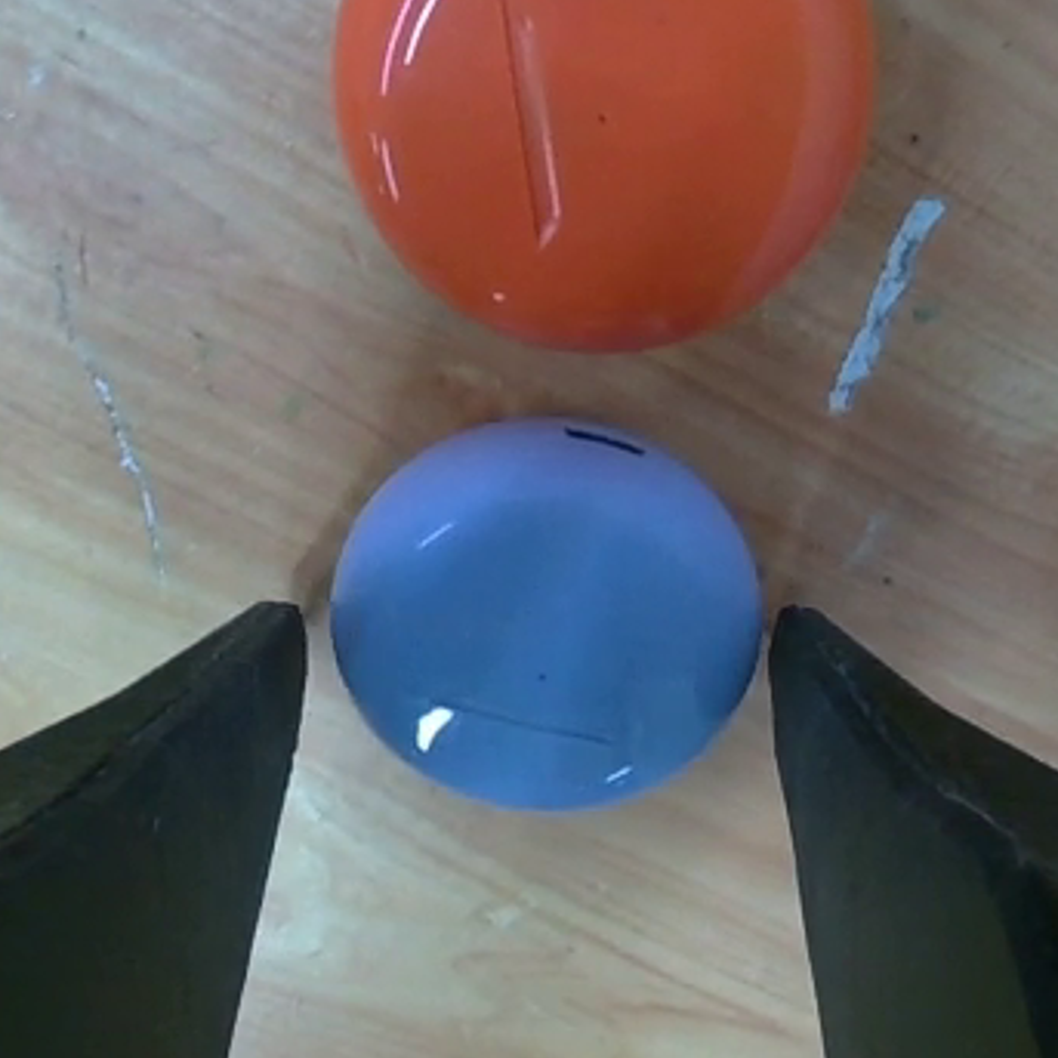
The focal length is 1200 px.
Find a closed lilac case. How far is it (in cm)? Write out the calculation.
Position in the image: (544, 584)
Opposite edges: (331, 615), (763, 615)
Span in pixels = 763 − 331 = 432 px
Physical span ≈ 4.8 cm
Distance from the camera = focal length × physical span ÷ span in pixels = 1200 × 4.8 ÷ 432 = 13.3 cm
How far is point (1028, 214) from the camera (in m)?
0.128
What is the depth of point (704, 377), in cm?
13.8
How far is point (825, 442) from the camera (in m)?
0.141
